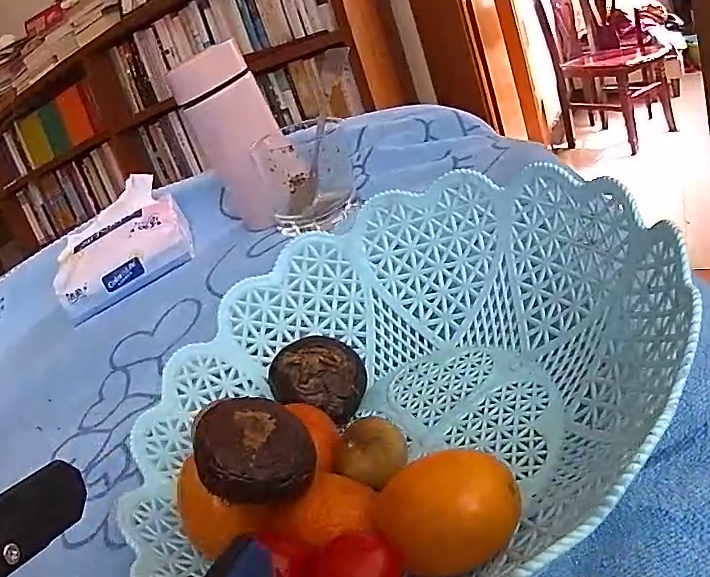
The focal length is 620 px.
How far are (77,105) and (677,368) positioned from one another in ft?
6.61

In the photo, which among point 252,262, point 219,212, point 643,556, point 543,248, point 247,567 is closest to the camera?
point 247,567

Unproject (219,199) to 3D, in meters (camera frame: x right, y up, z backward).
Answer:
(-0.138, 0.090, -0.607)

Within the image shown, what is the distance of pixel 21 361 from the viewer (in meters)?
0.49

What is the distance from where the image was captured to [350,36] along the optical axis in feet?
4.06

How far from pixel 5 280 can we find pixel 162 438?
1.818ft

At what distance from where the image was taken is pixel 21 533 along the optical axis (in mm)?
130

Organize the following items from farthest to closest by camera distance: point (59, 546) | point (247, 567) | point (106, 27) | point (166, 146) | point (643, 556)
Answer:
point (166, 146)
point (106, 27)
point (59, 546)
point (643, 556)
point (247, 567)

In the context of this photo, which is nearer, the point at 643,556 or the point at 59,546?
the point at 643,556

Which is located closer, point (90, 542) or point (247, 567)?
point (247, 567)

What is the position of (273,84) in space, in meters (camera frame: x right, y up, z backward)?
(-0.217, 0.500, -1.459)

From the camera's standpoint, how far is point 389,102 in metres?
1.35

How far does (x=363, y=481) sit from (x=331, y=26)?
4.265ft

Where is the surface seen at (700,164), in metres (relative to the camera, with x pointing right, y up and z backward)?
(1.352, 0.544, -2.167)

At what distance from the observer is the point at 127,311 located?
476mm

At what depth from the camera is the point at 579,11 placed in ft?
8.69

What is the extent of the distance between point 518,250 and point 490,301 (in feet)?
0.08

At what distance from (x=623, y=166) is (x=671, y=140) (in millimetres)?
356

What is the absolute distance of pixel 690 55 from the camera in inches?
132.10

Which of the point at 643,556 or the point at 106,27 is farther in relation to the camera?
the point at 106,27

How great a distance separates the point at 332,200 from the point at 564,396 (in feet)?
0.94

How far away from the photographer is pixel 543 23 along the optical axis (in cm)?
254.2

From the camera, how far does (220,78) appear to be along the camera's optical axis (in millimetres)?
456
